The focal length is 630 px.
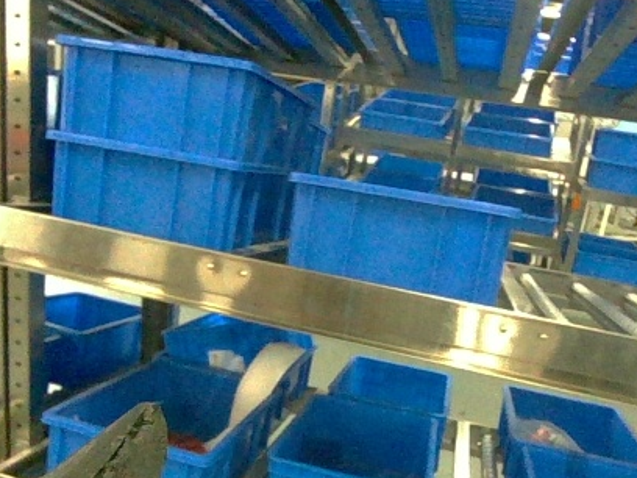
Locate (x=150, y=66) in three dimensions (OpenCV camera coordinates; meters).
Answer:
(-0.268, -0.277, 1.032)

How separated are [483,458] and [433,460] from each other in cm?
57.6

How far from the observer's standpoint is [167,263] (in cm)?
103.2

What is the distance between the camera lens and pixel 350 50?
1.772 m

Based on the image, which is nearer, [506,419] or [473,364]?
[473,364]

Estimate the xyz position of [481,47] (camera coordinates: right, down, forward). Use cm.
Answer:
(38.6, -45.1, 148.4)

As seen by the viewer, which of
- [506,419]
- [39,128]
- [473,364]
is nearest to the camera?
[473,364]

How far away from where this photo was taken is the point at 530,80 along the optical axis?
172.8 cm

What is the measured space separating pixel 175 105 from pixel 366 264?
401 mm

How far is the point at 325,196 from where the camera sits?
99.0cm

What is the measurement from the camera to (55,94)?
1220 millimetres

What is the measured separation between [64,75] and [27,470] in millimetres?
812

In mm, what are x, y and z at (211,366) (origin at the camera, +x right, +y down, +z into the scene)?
(-284, 342, 1666)

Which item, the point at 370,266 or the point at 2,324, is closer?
the point at 370,266

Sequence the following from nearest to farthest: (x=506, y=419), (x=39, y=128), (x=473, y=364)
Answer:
(x=473, y=364) → (x=39, y=128) → (x=506, y=419)

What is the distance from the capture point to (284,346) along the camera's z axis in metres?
1.632

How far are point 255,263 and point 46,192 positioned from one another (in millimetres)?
528

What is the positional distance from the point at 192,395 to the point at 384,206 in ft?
2.980

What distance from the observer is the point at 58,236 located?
1.079 meters

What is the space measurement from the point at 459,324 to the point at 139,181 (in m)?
0.571

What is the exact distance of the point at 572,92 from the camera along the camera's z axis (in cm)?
165.5

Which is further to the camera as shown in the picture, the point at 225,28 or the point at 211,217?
the point at 225,28

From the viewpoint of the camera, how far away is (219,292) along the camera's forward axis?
1018 mm
